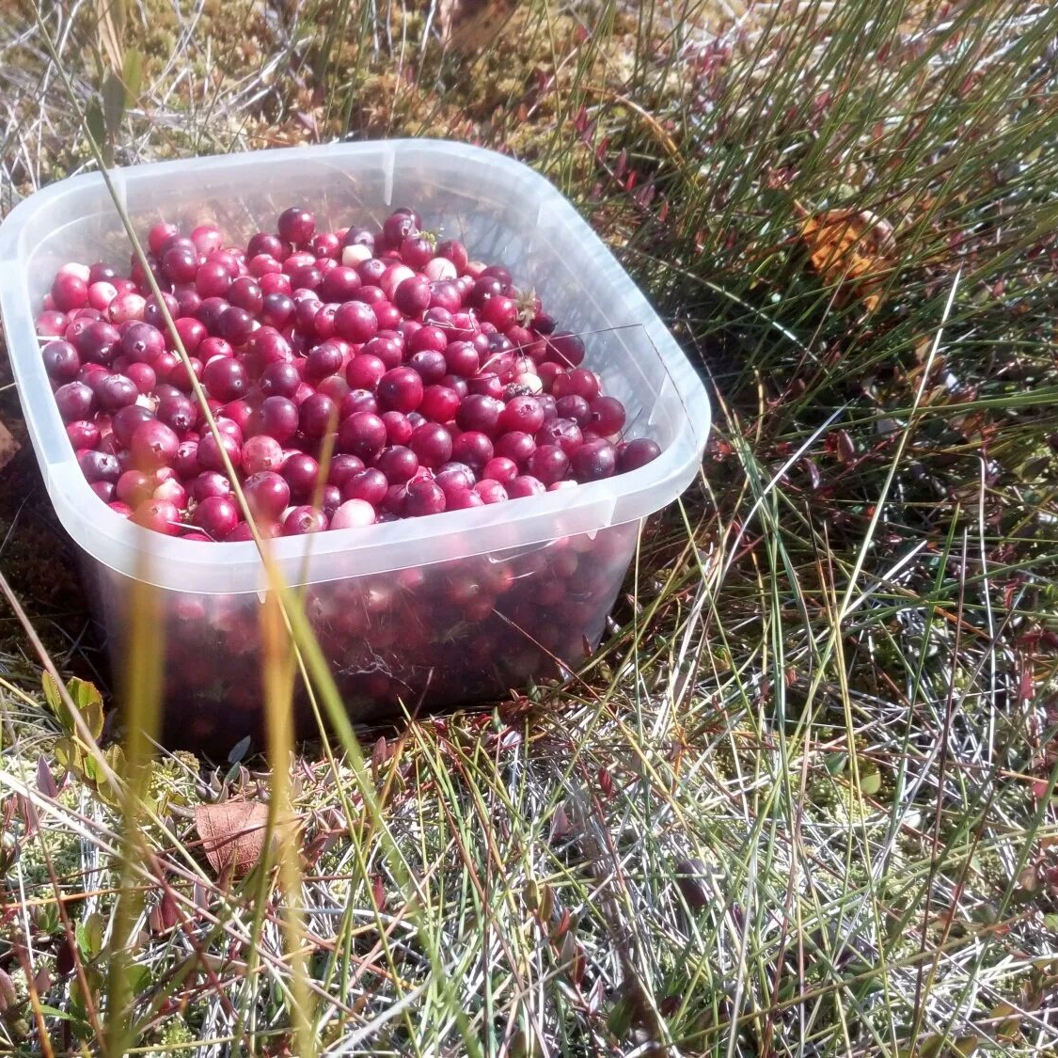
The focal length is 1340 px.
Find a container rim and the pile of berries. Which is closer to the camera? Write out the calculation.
Container rim: at (367, 541), depth ≈ 32.4 cm
Pile of berries: at (318, 377), depth ≈ 40.5 cm
Depths: 32.4 < 40.5
Answer: container rim
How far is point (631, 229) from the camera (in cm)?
45.3
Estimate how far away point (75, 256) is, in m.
0.44
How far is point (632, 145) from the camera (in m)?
0.48
